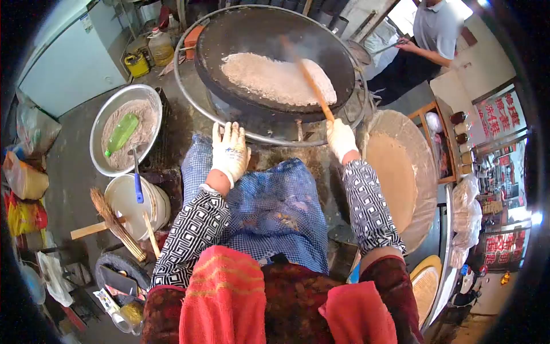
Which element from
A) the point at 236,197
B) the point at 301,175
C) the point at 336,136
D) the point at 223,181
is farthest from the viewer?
the point at 301,175

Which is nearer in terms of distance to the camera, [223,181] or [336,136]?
[223,181]

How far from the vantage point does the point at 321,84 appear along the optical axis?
50.9 centimetres

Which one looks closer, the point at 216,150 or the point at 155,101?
the point at 216,150

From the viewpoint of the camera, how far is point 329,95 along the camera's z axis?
50.8 centimetres

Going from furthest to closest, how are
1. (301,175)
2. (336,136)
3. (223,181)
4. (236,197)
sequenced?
(301,175)
(236,197)
(336,136)
(223,181)

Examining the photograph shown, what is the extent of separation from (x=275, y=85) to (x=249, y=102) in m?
0.108

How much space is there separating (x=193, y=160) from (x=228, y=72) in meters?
0.289

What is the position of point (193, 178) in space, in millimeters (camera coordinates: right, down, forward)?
(-208, 21, 451)

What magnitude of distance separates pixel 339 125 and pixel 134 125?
811 millimetres

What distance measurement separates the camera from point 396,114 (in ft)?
2.545

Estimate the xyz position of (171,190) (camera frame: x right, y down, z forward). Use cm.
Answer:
(-46.9, 9.3, 74.3)

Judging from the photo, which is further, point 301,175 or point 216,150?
point 301,175

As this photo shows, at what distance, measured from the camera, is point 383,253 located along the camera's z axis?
24.9 cm

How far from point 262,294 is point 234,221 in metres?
0.287

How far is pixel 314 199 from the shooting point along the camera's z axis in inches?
22.61

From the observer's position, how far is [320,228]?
0.504 m

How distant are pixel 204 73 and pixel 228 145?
0.886 ft

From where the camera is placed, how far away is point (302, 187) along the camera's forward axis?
589 millimetres

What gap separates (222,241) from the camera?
386 millimetres

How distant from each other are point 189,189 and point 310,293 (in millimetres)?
392

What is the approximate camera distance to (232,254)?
0.266 m

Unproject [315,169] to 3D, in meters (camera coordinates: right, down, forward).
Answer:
(0.282, -0.006, 1.068)
